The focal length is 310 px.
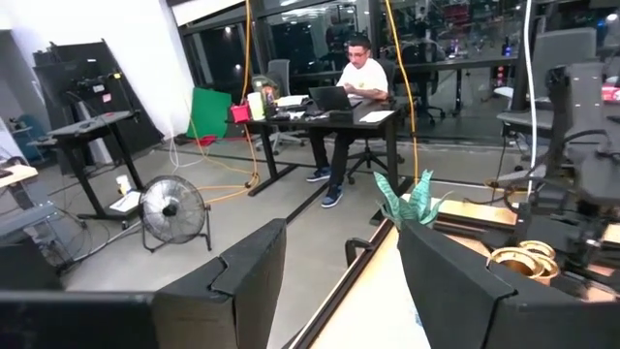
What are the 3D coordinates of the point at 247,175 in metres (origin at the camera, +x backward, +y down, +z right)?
(-3.620, -0.020, -0.754)

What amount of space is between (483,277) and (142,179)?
178.06 inches

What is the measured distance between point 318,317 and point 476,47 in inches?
142.41

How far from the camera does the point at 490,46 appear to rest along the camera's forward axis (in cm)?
328.4

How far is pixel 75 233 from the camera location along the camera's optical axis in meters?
2.714

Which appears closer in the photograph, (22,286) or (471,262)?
(471,262)

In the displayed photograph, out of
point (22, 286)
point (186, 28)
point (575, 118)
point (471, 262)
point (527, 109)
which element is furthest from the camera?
point (186, 28)

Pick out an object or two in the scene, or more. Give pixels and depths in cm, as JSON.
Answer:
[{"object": "person", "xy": [358, 76], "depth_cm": 253.3}]

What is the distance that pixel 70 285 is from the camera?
2.289m

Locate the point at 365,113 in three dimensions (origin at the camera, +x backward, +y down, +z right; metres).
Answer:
(-2.373, -0.482, 0.399)

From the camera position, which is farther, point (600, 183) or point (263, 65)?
point (263, 65)

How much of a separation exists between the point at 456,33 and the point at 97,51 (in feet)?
14.668

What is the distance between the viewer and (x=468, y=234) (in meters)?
0.831

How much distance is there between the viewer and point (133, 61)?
14.535ft

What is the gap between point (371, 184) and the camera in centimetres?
302.8

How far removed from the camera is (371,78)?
8.175ft

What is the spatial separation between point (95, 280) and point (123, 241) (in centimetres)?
47.9

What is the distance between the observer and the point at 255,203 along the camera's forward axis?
3.049m
